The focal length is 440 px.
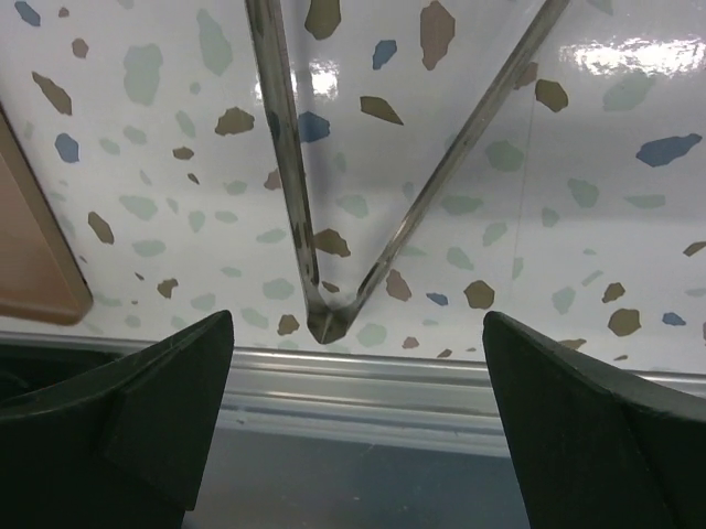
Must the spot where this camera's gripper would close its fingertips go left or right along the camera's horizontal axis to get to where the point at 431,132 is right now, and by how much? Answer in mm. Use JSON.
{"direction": "right", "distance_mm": 29}

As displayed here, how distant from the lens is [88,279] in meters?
0.261

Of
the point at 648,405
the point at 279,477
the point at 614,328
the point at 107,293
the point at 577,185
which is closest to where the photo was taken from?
the point at 648,405

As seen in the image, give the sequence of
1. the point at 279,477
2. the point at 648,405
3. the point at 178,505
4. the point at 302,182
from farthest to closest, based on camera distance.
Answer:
the point at 279,477, the point at 302,182, the point at 178,505, the point at 648,405

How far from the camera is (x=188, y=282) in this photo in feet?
0.809

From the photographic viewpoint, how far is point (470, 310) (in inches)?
8.72

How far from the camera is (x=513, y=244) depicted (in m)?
0.193

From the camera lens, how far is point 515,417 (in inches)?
4.71

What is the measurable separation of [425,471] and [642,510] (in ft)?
0.904

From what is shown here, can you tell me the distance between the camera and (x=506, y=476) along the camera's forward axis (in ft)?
1.006

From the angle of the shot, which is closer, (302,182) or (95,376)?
(95,376)

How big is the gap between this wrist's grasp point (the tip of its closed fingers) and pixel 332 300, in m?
0.087

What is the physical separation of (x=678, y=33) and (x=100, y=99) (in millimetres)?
217

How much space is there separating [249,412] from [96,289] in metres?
0.133

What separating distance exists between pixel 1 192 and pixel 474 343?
26.4cm

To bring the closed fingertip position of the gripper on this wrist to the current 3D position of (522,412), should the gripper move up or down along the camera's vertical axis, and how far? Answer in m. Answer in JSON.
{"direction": "down", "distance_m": 0.020}

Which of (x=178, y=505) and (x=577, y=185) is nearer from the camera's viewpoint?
(x=178, y=505)

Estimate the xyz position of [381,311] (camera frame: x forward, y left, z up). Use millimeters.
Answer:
(234, -10, -22)

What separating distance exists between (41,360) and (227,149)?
0.803ft

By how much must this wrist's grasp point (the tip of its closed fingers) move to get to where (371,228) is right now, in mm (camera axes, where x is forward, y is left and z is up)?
(52, -6, 38)

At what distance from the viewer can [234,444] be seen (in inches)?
13.87

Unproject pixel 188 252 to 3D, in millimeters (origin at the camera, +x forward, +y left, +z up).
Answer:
(232, 93, 10)

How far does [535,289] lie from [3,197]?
278 mm

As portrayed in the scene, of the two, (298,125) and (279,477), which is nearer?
(298,125)

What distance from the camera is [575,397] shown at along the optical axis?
8.7 cm

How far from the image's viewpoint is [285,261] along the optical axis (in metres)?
0.223

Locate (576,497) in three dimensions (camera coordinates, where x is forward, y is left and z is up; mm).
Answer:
(86, -43, -46)
